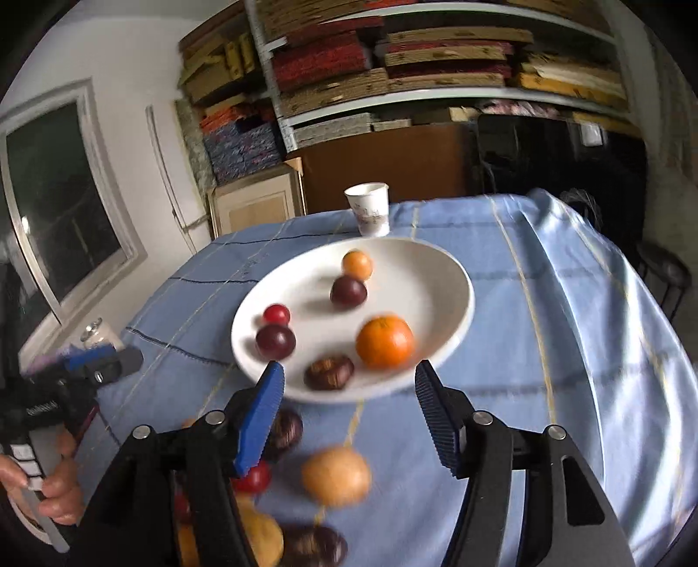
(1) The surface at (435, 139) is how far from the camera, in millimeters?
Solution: 1012 millimeters
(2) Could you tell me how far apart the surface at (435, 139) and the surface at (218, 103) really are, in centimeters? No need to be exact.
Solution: 136 centimeters
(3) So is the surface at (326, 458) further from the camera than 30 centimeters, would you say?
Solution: no
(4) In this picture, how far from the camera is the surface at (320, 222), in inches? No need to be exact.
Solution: 23 inches
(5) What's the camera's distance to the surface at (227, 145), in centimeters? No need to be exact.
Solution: 134 centimeters
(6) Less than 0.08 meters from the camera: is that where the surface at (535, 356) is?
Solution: no
